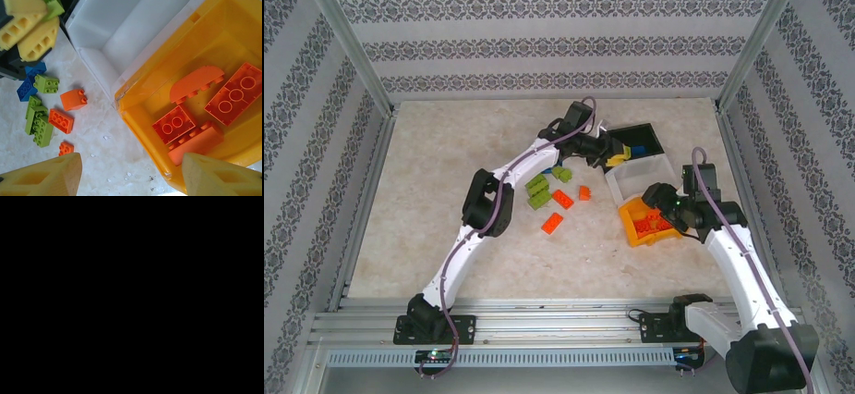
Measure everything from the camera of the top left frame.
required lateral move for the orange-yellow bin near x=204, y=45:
Right.
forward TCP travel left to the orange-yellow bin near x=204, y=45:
0.138 meters.
